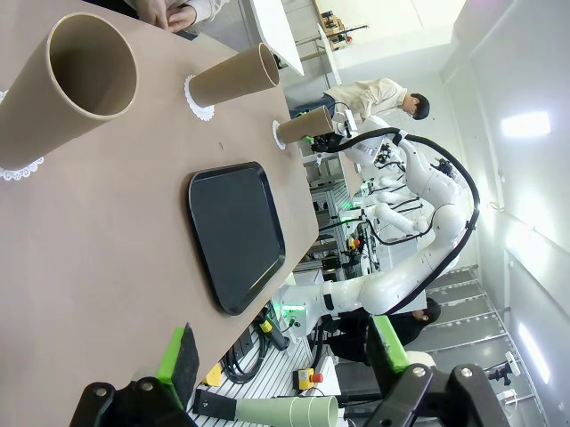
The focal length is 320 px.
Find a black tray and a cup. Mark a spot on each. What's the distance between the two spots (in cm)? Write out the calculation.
Black tray: at (232, 211), depth ~ 63.8 cm
Cup: at (250, 71), depth ~ 51.8 cm
Difference in the image plane ~ 24.3 cm
Depth difference = 63.8 - 51.8 = 12.0 cm
Total distance = sqrt(difference in the image plane**2 + depth difference**2) = sqrt(24.3**2 + 12.0**2) = 27.1 cm
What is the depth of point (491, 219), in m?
4.015
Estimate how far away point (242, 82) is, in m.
0.534
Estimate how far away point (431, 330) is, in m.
4.045
